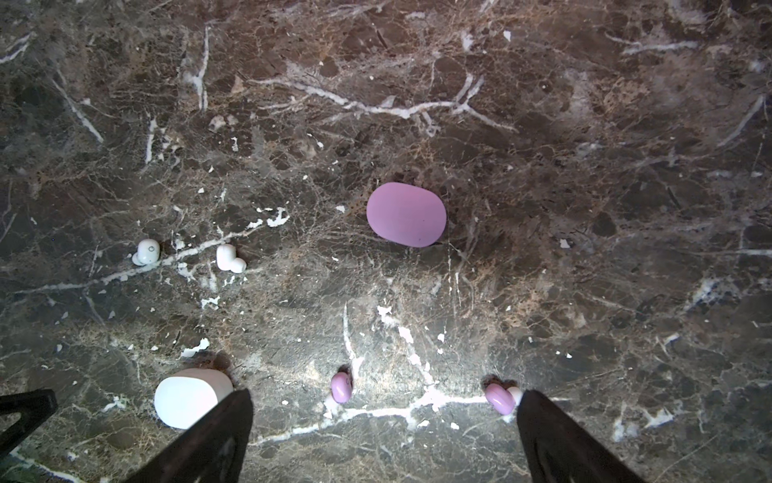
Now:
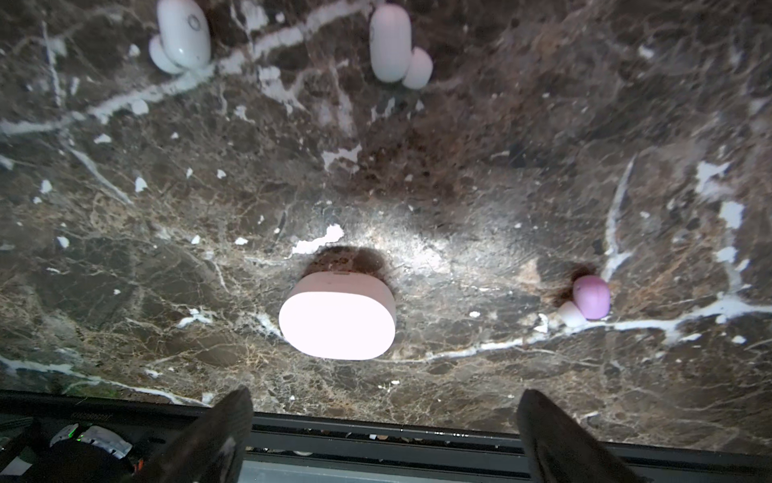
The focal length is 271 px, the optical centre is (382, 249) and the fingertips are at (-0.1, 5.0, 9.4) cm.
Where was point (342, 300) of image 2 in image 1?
[187, 383]
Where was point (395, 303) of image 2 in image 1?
[231, 391]
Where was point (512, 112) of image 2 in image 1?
[286, 282]
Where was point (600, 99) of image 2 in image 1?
[322, 277]
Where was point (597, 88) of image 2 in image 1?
[319, 272]
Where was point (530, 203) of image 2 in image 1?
[302, 327]
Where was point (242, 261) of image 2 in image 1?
[152, 361]
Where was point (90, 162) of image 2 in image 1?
[92, 303]
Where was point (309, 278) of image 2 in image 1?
[181, 370]
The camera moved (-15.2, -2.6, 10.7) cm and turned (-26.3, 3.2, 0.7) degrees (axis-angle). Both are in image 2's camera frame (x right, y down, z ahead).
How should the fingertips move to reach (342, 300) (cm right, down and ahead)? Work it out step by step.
Match in image 1: (187, 383)
Lens distortion: small
With the camera's turn undone = (187, 383) rotated by (26.3, -3.2, -0.7) degrees = (187, 254)
Parallax in x = 187 - 342 = -155 px
Pixels from centre = 187 - 382 = -195 px
Depth = (focal length * move right - pixels from centre * move ahead) / parallax = (271 * (-15.2) - (-195) * 10.7) / (-155) = (-4119.2 - (-2086.5)) / (-155) = -2032.7 / (-155) = 13.1 cm
Right of the camera ~ -1.9 cm
Down from the camera ~ 2.3 cm
From the fingertips = (right, down, depth) - fingertips = (-1.9, 2.3, 13.1) - (-0.1, 5.0, 9.4) = (-1.8, -2.7, 3.7) cm
Between the fingers? no
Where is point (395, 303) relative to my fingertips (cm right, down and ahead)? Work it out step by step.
Match in image 1: (231, 391)
Lens distortion: small
With the camera's turn undone = (231, 391) rotated by (26.3, -3.2, -0.7) degrees = (231, 259)
Parallax in x = 231 - 395 = -164 px
Pixels from centre = 231 - 382 = -151 px
Depth = (focal length * move right - pixels from centre * move ahead) / parallax = (271 * (-15.2) - (-151) * 10.7) / (-164) = (-4119.2 - (-1615.7)) / (-164) = -2503.5 / (-164) = 15.3 cm
Right of the camera ~ 0.7 cm
Down from the camera ~ 2.8 cm
From the fingertips = (right, down, depth) - fingertips = (0.7, 2.8, 15.3) - (-0.1, 5.0, 9.4) = (0.8, -2.2, 5.9) cm
Between the fingers? no
